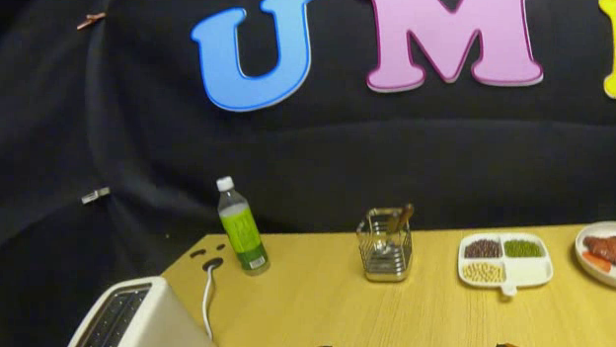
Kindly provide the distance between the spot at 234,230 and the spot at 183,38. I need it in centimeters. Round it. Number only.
60
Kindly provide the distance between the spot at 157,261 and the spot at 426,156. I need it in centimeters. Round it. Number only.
94
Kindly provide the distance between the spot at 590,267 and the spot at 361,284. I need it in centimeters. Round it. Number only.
38
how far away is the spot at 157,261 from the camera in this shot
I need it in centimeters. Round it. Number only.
101
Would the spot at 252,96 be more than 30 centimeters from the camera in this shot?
Yes
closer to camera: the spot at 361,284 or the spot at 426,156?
spot at 361,284
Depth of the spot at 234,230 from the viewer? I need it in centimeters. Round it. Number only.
62
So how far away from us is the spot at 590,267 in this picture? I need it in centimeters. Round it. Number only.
32
